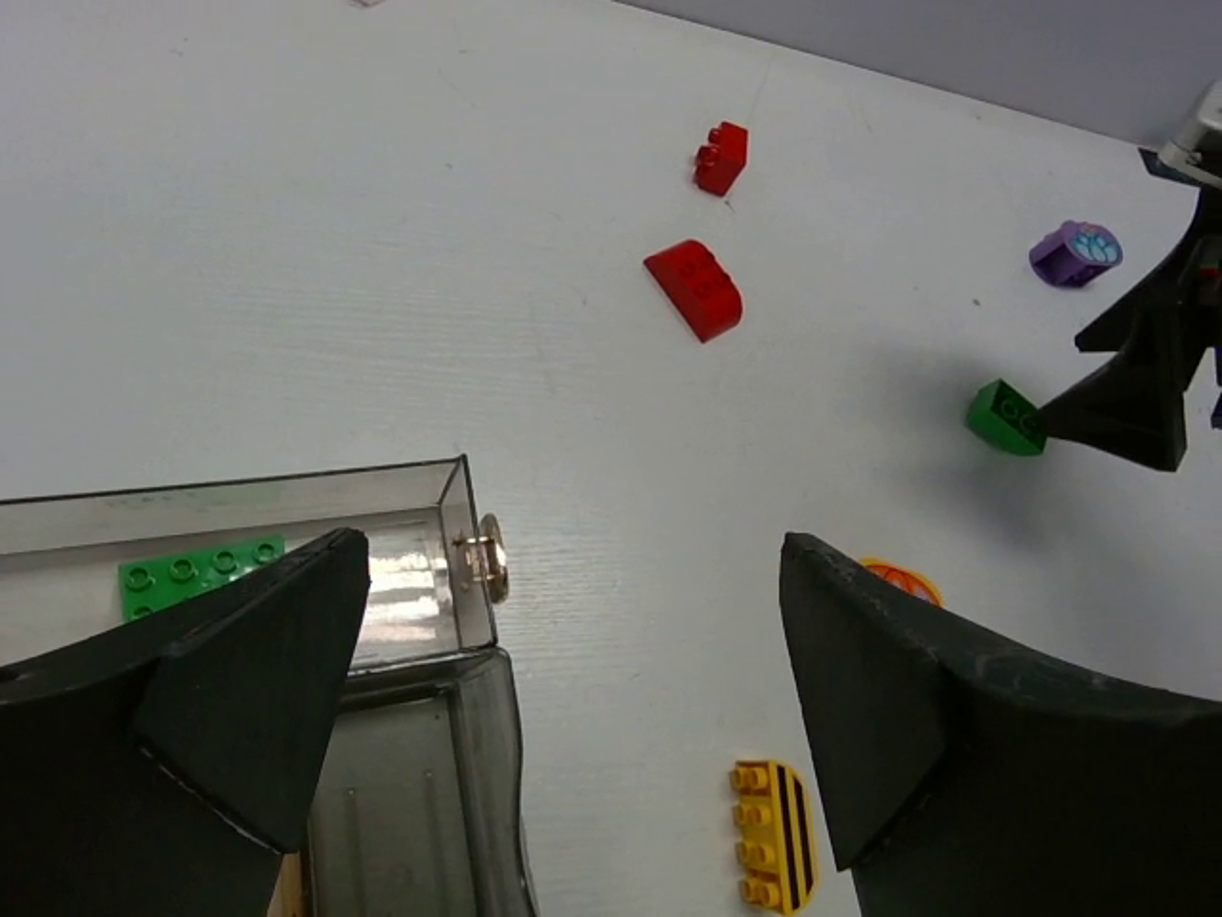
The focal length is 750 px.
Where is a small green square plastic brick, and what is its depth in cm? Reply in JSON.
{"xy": [1003, 419], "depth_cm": 48.7}
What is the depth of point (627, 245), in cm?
46.2
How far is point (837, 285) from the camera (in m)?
0.511
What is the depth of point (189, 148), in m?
0.390
